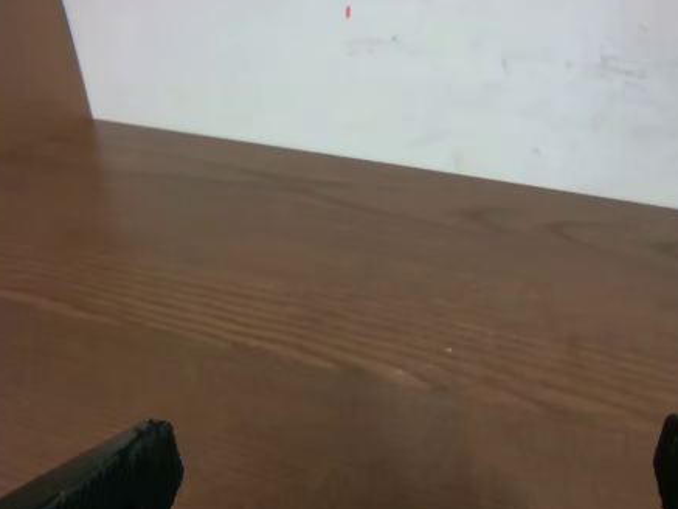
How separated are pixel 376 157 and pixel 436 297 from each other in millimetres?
275

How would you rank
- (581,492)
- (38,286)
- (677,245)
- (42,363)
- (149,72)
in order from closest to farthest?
(581,492) → (42,363) → (38,286) → (677,245) → (149,72)

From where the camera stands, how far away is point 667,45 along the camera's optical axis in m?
0.47

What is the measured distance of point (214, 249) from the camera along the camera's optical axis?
1.501 ft

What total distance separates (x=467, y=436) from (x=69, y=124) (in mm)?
644

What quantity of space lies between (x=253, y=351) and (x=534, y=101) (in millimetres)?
401

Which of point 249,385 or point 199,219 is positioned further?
point 199,219

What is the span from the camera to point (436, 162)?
0.60m

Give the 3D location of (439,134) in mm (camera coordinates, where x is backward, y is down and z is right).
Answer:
(-586, -141, 119)

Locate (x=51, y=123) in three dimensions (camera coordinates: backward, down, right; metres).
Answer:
(-0.672, -0.161, -0.350)

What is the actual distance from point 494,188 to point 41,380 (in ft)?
1.52

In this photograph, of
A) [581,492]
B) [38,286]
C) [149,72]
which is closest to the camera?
[581,492]

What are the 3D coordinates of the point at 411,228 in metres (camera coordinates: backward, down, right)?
(-0.494, -0.025, 0.073)

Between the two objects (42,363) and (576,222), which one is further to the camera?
(576,222)

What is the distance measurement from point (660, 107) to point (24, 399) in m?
0.60

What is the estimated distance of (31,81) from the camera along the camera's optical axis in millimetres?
637

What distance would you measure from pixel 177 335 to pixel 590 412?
0.920 feet

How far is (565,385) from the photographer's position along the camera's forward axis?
318 millimetres

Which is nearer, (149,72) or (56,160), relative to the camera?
(56,160)

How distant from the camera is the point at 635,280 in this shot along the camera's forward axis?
42.1 cm

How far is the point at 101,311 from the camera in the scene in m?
0.39

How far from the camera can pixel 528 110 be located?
21.27 inches

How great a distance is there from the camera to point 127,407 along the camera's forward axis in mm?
312
